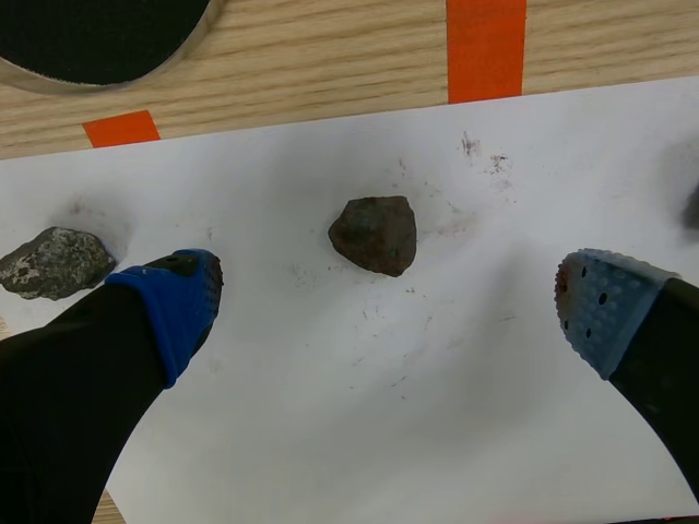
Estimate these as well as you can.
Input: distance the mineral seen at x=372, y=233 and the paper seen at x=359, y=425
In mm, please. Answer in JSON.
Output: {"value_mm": 95}
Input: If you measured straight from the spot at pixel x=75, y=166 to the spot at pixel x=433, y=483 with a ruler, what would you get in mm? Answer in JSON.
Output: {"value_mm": 188}
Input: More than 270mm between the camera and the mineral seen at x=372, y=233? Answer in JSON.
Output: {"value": false}
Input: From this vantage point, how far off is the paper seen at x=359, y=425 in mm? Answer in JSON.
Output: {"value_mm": 177}
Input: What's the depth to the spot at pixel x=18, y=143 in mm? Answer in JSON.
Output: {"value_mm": 124}
